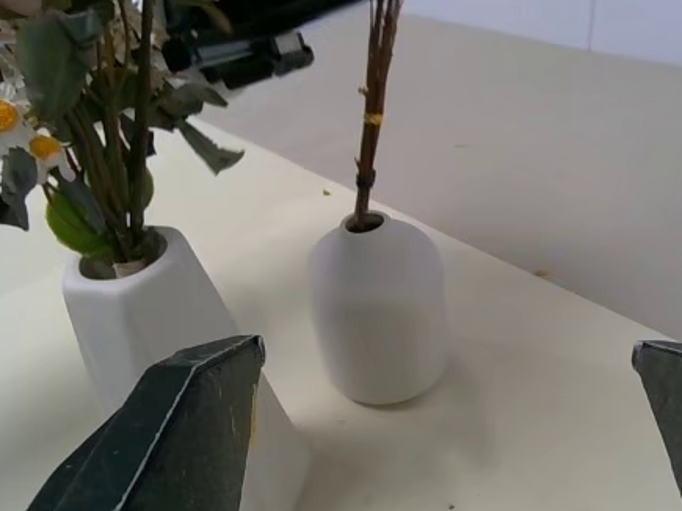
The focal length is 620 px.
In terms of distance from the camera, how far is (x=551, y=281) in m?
0.397

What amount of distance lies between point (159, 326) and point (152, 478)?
0.168 m

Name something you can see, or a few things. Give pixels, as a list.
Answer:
- short round vase (377, 311)

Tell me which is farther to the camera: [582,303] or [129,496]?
[582,303]

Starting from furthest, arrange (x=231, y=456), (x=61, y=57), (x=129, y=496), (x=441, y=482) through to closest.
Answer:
(x=441, y=482), (x=61, y=57), (x=231, y=456), (x=129, y=496)

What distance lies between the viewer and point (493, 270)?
1.362ft

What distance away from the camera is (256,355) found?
10.7 centimetres

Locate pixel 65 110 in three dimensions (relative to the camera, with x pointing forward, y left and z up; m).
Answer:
(0.189, 0.079, 0.042)

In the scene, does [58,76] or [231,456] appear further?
[58,76]

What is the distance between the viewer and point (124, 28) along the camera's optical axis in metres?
0.205

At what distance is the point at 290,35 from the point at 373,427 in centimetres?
19.3

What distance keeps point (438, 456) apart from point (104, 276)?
0.176 meters

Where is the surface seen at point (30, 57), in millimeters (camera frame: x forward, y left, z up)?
(176, 83, 53)

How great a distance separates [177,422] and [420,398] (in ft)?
0.898

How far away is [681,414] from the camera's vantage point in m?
0.084

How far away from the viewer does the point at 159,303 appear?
222mm

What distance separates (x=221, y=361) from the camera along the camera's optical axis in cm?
8.7

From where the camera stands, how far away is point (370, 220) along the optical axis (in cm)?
30.6
